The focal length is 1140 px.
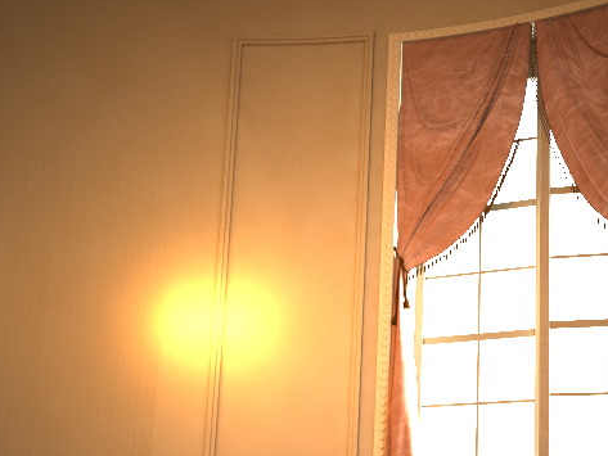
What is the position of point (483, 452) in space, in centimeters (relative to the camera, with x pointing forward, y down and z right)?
(500, 100, 80)

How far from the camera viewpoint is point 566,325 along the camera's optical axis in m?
4.87

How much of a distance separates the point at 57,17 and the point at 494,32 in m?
2.11

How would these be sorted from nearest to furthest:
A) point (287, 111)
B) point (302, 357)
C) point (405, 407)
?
point (405, 407)
point (302, 357)
point (287, 111)

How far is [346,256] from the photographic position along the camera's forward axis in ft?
17.4

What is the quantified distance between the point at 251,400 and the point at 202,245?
0.78 meters

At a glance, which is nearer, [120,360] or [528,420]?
[528,420]

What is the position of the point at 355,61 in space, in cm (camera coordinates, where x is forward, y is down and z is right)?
(564, -80, 25)

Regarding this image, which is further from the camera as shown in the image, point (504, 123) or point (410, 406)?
point (504, 123)

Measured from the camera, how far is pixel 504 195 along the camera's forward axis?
5.35m

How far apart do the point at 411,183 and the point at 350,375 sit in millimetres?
946

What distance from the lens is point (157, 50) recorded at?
579cm

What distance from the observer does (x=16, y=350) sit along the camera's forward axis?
526cm

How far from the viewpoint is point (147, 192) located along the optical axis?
5554 mm

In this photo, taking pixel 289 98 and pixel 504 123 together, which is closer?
pixel 504 123

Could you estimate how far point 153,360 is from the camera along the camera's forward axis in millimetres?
5287

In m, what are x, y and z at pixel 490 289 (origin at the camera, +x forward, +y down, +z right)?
(5.23, 0.28, 0.86)

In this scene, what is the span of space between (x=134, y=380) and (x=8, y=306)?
660 mm

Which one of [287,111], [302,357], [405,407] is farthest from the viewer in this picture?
[287,111]

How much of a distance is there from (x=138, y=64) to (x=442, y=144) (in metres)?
1.57

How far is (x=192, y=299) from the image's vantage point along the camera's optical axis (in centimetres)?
538

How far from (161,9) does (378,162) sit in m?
1.37

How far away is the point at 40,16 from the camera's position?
5.79 m
